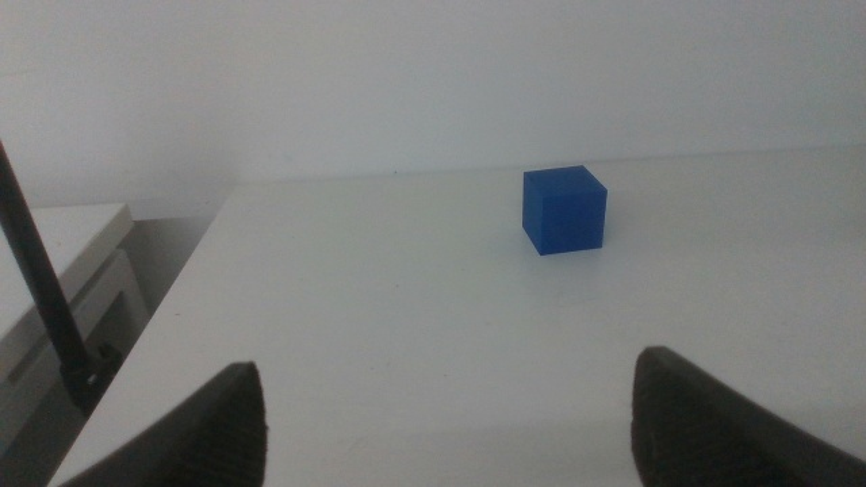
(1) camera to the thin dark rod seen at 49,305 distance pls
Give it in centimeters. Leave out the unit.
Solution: 45.4
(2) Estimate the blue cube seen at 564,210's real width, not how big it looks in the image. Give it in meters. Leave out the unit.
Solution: 0.065
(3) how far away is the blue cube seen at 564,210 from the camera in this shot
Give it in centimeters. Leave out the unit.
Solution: 46.4
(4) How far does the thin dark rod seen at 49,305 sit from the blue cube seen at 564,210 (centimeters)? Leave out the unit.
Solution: 38.9
